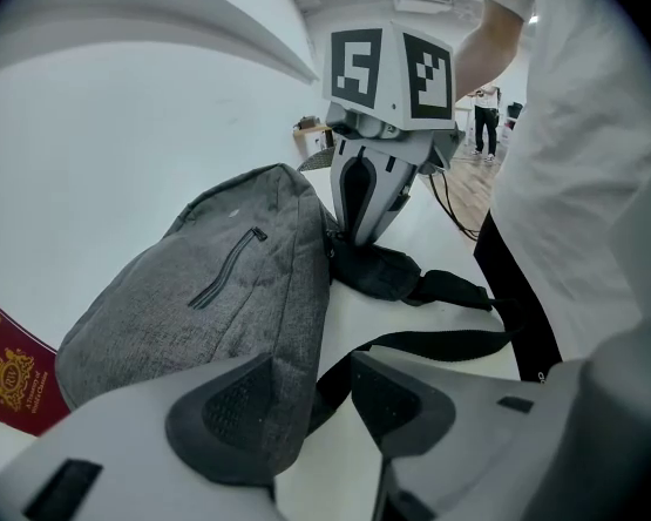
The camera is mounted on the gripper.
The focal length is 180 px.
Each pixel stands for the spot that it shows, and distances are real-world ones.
- point-to-point distance the spot at x=466, y=261–the spot at x=338, y=282: 15.8 centimetres.
- lens-to-spot at x=426, y=322 distance: 14.8 centimetres.
- more distant: the spot at x=228, y=116 or the spot at x=466, y=261: The spot at x=228, y=116.
- depth reading for the spot at x=338, y=282: 19.0 centimetres.
- point-to-point distance the spot at x=402, y=203–the spot at x=426, y=322: 11.4 centimetres.
- the spot at x=313, y=210 depth estimate: 20.4 centimetres.
